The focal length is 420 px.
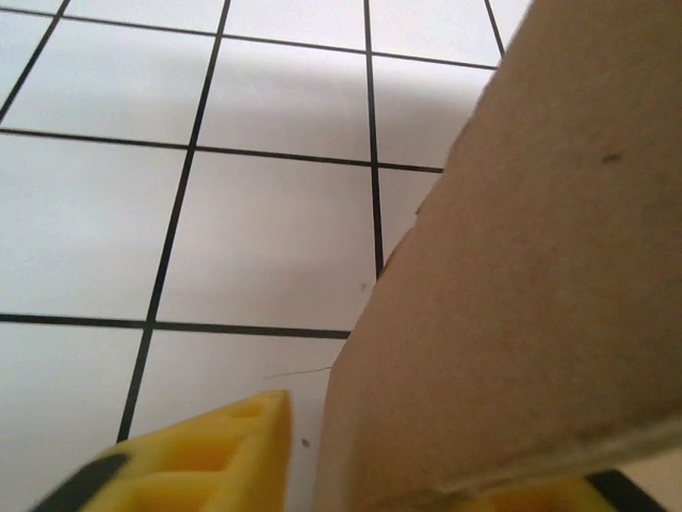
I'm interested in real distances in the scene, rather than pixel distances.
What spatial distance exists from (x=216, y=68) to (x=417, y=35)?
0.146m

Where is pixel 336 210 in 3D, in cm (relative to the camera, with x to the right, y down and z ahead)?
(-0.1, -2.4, 21.7)

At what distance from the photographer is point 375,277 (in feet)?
0.655

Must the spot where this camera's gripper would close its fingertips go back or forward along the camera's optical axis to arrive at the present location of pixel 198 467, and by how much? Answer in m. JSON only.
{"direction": "back", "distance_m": 0.021}

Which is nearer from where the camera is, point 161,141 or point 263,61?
point 161,141

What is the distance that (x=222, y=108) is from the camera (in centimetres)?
24.2

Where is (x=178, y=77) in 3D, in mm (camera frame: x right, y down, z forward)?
(-96, -108, 251)

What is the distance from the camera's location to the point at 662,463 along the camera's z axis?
0.170m

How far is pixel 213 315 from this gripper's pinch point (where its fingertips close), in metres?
0.104

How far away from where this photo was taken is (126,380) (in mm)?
164

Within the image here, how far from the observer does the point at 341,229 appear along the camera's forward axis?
8.31 inches

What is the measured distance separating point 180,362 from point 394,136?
0.170m

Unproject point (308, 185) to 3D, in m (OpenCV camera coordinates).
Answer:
(-0.016, -0.039, 0.223)

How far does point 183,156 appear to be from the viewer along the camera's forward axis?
222 millimetres

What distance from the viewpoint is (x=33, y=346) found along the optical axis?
16.5 cm

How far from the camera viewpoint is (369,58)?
0.926ft

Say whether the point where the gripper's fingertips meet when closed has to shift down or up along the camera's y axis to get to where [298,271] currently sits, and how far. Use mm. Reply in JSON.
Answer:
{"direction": "up", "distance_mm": 28}

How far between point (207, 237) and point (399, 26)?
21.9 cm

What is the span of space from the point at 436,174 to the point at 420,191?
0.055 feet

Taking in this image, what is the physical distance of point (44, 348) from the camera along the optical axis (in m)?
0.166

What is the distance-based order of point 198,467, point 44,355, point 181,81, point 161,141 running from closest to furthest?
point 198,467 → point 44,355 → point 161,141 → point 181,81

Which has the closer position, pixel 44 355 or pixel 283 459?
pixel 283 459

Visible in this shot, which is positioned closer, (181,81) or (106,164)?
(106,164)

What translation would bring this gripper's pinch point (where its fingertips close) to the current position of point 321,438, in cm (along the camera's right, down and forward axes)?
(-0.8, 3.5, 6.7)

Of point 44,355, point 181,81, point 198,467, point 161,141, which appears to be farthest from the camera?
point 181,81

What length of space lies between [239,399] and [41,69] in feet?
0.730

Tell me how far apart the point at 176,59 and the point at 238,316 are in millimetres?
176
